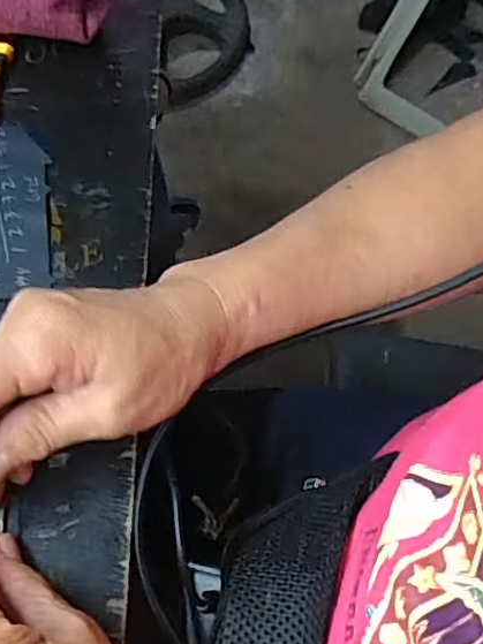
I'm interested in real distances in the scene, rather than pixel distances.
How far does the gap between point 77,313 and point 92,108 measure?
0.200 m

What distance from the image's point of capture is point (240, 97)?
1.446m

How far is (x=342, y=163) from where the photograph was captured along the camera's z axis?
58.02 inches

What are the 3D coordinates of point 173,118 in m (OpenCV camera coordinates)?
(-0.143, -0.398, 1.358)

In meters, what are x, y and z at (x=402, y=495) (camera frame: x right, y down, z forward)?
(0.060, 0.067, 0.260)

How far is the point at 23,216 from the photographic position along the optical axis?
0.351 m

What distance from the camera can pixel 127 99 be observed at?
405 mm

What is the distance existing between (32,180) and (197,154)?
1013 mm

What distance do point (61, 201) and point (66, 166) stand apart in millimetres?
24

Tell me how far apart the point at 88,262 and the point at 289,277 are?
110 mm

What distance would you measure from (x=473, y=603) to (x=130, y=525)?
5.43 inches

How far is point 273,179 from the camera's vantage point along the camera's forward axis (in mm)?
1373

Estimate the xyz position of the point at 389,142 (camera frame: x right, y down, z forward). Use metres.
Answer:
(0.295, -0.369, 1.508)

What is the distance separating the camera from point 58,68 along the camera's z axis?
1.334 feet

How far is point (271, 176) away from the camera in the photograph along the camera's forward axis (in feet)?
4.510

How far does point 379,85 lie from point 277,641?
128.2cm

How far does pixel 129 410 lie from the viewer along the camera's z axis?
253 mm

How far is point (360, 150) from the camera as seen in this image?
1.492m
